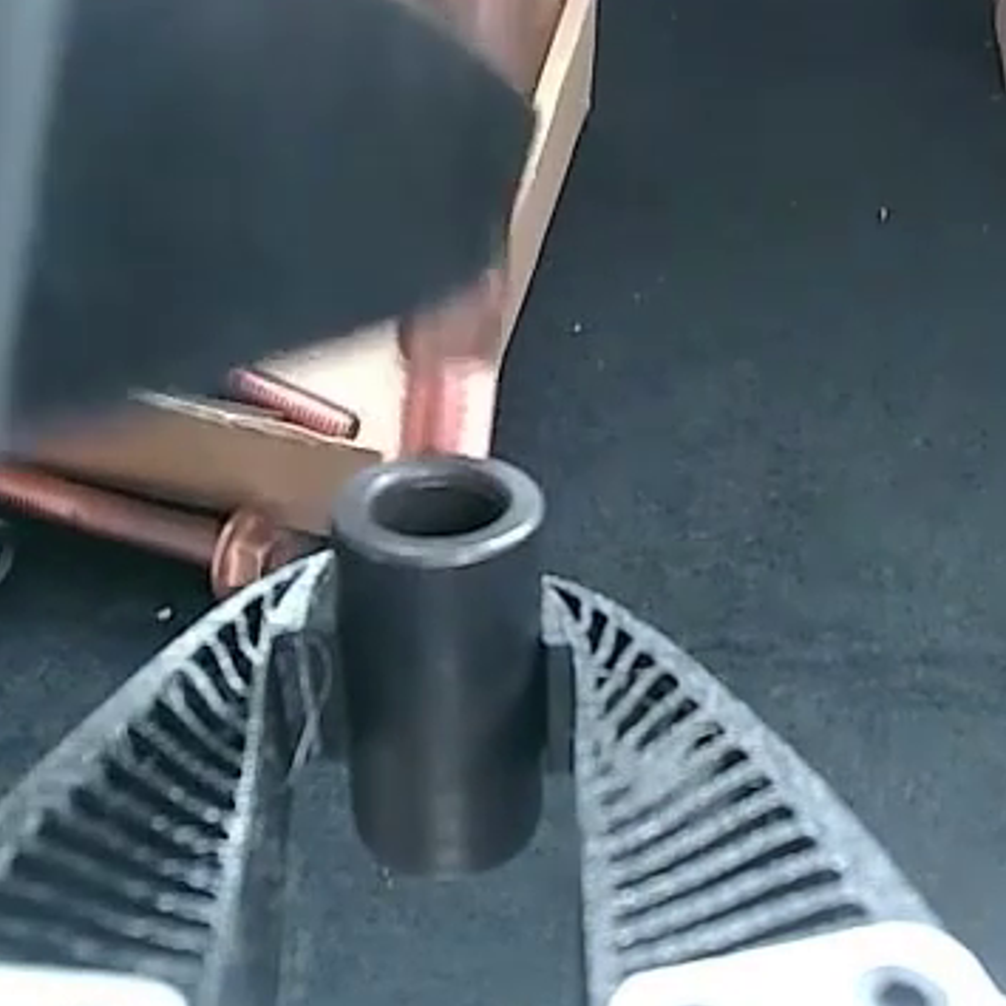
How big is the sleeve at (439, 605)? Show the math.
True size ≈ 4.1 cm
Edge pixels: (439, 457), (439, 874)
Size in the image = 874 − 457 = 417 px
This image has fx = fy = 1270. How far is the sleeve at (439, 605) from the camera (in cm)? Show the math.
Distance = focal length × true size / size in the image = 1270 × 4.1 / 417 = 12.5 cm
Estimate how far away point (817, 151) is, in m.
0.355
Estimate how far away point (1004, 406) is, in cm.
29.7
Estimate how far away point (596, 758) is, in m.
0.104
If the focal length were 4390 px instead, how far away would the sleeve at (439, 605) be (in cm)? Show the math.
Distance = focal length × true size / size in the image = 4390 × 4.1 / 417 = 43.2 cm
